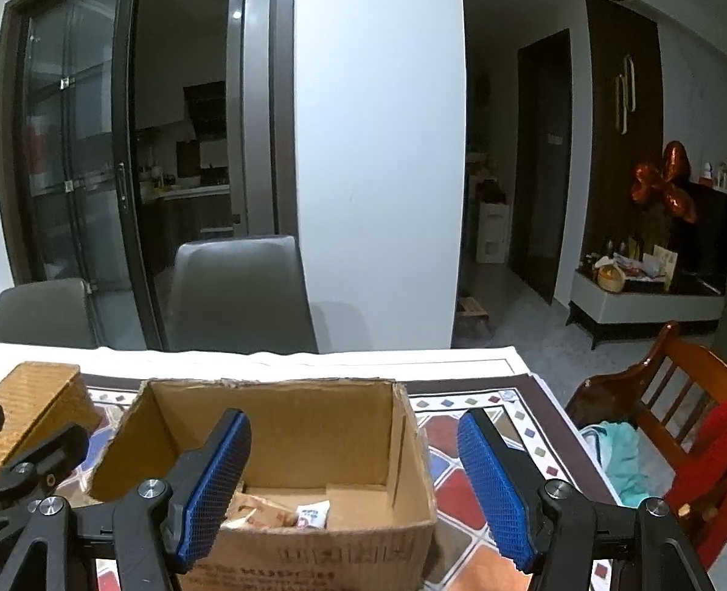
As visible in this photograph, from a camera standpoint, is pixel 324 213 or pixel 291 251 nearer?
pixel 291 251

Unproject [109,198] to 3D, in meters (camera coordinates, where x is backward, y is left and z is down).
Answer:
(-1.348, 1.117, -0.442)

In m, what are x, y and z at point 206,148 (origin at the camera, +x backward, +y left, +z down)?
(-3.309, 1.549, -1.475)

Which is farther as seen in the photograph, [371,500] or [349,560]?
[371,500]

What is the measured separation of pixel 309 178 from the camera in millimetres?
1254

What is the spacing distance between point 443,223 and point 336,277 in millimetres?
448

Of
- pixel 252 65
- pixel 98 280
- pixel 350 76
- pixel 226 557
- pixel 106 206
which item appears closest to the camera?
pixel 226 557

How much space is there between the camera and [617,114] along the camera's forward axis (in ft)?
5.70

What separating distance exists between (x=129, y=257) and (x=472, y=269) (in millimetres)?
2814

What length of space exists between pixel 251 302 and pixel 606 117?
230.5 centimetres

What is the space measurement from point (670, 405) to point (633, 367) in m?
1.38

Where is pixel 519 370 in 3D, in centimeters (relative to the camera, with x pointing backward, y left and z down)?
(-58.6, -26.3, 12.5)

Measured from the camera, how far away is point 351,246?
4.453ft

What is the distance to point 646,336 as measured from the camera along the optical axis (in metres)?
2.08

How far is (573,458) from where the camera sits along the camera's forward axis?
1.277 ft

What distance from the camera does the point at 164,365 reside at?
595 millimetres

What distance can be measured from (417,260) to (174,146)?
3135 mm

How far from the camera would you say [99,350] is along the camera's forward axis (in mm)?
627

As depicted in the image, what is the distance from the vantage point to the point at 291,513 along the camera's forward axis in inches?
12.28

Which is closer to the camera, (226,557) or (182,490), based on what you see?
(182,490)

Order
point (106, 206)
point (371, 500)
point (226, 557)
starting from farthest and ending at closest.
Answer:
point (106, 206) → point (371, 500) → point (226, 557)

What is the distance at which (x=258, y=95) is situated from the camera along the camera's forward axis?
126.7cm

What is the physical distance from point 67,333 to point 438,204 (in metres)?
1.23
